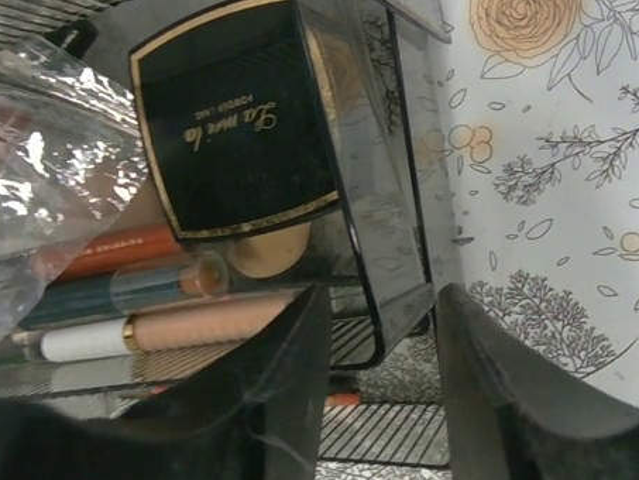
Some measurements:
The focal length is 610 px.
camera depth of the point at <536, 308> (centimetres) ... 22
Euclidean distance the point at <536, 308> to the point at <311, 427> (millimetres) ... 124
